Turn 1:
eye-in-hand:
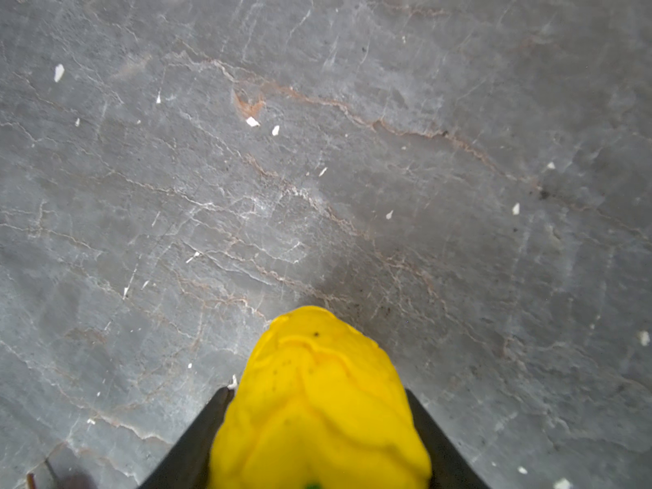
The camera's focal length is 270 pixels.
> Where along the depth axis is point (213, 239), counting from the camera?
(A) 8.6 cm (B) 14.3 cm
B
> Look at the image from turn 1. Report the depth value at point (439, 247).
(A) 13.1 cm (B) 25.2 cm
A
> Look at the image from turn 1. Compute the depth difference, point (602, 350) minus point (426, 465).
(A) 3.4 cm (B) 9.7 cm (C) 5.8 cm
C
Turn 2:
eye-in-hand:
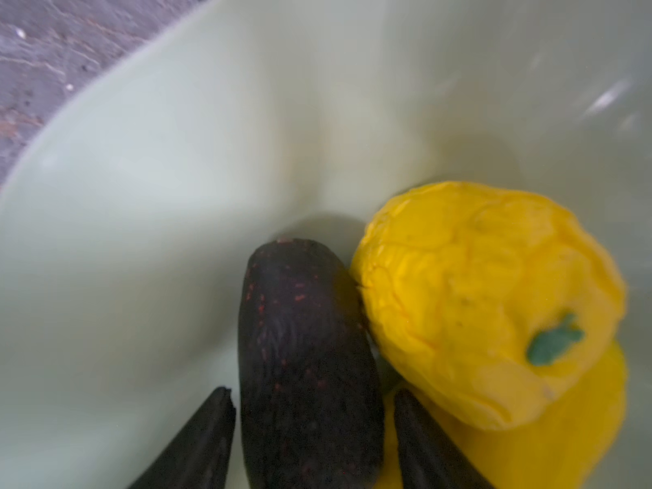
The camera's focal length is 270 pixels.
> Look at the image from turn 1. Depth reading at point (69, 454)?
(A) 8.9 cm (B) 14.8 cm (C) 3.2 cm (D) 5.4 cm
B
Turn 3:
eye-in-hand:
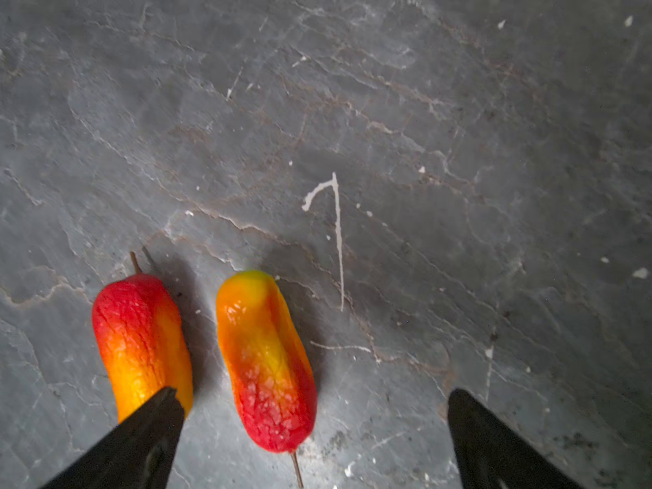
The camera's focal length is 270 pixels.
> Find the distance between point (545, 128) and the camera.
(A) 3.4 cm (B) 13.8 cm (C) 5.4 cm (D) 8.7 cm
B
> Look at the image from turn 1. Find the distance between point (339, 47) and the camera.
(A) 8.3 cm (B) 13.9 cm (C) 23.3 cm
B
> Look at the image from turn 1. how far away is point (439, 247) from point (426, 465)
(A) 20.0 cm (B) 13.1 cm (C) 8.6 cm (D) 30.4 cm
C
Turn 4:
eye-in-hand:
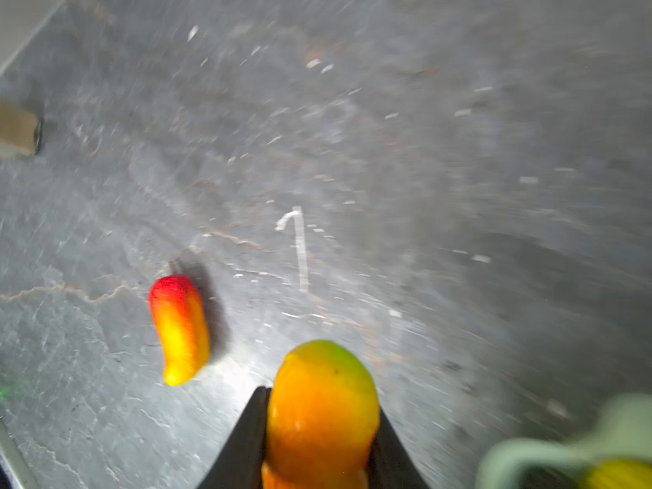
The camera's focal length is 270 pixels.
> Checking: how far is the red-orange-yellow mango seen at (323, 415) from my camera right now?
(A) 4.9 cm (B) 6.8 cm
B
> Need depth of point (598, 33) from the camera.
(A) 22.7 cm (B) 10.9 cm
A
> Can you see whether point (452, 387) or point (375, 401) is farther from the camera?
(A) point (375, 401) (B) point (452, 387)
B
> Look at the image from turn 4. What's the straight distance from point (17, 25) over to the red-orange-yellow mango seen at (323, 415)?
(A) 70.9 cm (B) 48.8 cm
B
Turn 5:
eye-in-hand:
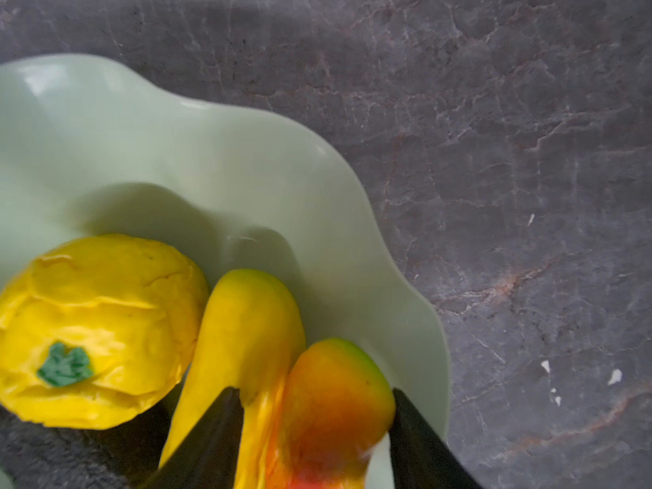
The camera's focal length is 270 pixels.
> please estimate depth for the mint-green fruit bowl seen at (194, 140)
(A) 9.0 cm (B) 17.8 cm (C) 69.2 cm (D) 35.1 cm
A
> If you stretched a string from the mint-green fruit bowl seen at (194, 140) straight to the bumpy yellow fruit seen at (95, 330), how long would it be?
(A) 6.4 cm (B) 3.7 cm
A
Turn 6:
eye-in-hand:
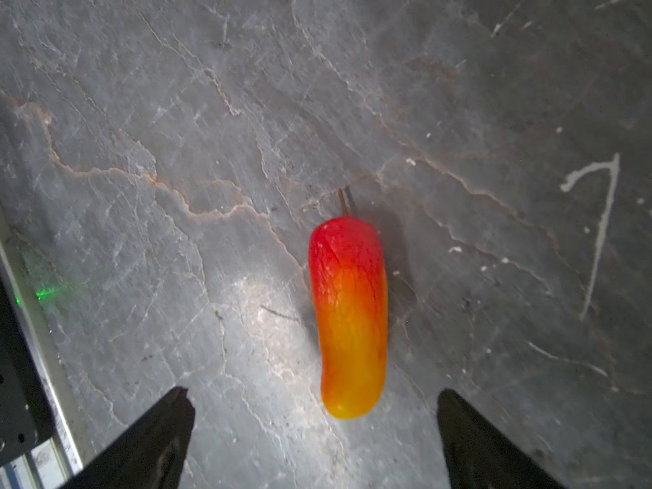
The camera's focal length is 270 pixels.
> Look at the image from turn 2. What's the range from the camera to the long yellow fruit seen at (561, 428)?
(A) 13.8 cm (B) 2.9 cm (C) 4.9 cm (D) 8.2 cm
D
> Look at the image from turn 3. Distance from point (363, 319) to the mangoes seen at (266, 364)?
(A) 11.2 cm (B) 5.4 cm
B
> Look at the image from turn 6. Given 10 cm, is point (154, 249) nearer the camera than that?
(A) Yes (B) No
B
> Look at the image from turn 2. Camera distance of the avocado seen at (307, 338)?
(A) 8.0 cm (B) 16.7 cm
A
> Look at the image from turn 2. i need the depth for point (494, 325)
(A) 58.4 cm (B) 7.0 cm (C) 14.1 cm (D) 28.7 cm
B
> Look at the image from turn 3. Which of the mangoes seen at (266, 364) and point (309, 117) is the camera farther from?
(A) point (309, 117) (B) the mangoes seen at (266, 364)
A
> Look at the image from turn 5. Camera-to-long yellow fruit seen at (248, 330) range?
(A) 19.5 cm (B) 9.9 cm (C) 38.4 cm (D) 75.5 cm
B
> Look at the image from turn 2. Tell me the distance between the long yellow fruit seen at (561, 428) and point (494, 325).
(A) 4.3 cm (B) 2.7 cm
A
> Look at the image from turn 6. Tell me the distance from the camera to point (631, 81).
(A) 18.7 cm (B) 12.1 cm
B
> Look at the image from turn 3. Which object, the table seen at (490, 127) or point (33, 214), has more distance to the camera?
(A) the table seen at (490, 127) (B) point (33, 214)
B
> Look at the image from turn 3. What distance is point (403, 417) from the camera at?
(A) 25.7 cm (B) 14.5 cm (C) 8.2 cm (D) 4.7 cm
B
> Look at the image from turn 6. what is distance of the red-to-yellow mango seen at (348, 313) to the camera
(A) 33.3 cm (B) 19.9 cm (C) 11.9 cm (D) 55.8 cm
C
